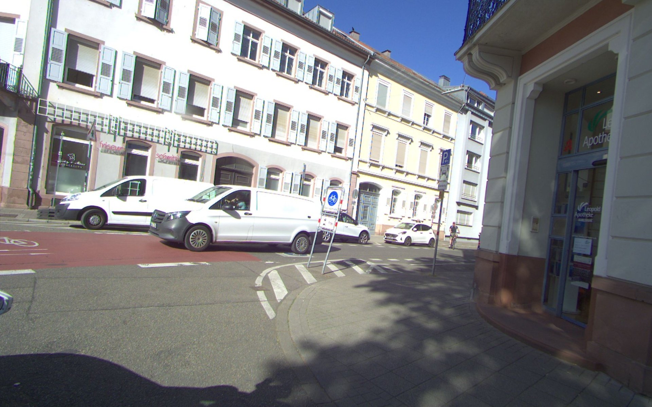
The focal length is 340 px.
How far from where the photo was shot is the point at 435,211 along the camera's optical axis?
25.4m

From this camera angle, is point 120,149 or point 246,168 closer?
point 120,149

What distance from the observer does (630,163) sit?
11.2ft

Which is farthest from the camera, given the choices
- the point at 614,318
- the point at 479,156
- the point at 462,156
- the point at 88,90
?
the point at 479,156

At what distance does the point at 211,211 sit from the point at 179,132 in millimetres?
9400

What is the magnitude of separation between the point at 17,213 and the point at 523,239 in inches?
629

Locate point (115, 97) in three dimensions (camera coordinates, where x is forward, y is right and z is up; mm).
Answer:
(14827, -9373, 4911)

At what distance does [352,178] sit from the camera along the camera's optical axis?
77.0 ft

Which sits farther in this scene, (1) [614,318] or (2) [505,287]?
(2) [505,287]

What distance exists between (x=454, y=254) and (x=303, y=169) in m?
10.1

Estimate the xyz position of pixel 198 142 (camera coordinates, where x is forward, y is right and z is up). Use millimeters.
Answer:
(16929, -6538, 3422)

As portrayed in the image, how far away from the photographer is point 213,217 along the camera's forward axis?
8915mm

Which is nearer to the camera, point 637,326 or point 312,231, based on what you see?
point 637,326

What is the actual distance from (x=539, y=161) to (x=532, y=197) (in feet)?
1.82

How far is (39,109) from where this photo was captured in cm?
1320

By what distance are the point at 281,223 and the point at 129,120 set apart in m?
9.88

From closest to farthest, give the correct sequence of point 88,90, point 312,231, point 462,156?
point 312,231, point 88,90, point 462,156

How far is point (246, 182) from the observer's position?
1905 cm

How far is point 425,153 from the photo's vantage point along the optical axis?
1110 inches

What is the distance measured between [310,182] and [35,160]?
44.5ft

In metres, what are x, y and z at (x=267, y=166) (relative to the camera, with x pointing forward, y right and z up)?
(19.50, -3.48, 2.62)

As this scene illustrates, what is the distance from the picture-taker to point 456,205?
31.3 meters

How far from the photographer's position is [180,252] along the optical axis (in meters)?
8.30
